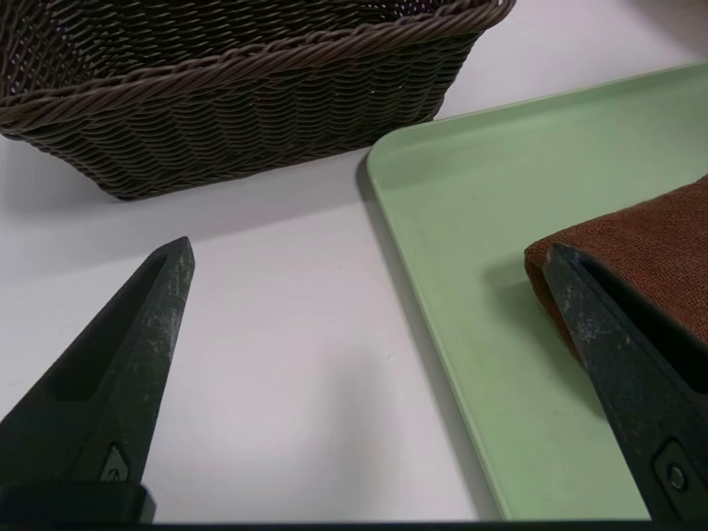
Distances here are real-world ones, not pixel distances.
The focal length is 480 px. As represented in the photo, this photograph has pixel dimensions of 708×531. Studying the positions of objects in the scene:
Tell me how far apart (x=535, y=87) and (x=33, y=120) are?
1.071 feet

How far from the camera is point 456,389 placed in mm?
216

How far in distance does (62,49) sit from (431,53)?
0.263 m

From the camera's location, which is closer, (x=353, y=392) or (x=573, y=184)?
(x=353, y=392)

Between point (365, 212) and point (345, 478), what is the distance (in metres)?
0.156

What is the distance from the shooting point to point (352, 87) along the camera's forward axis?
10.52 inches

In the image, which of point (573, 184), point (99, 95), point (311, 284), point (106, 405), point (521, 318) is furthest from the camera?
point (573, 184)

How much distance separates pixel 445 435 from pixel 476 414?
0.017 metres

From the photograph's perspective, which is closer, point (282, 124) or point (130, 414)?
point (130, 414)

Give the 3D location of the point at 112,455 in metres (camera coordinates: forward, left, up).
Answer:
(0.072, 0.038, -0.030)

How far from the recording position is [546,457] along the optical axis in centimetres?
20.5

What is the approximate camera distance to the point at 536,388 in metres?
0.223

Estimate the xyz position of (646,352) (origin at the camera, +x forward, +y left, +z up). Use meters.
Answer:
(0.084, -0.051, -0.015)

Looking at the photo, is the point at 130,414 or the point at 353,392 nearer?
the point at 130,414

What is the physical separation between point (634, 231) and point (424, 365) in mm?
110

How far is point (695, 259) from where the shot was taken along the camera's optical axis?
190 millimetres

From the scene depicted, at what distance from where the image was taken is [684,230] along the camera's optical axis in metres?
0.199

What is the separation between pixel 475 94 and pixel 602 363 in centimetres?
30.2

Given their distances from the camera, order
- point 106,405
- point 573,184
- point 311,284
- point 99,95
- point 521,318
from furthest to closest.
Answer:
point 573,184 > point 311,284 > point 521,318 > point 99,95 > point 106,405

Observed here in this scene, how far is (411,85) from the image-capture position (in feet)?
0.924

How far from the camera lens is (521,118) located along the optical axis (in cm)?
33.1

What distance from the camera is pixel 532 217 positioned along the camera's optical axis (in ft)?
0.926

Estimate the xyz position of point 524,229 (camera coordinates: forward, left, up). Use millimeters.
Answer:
(278, -98, 20)
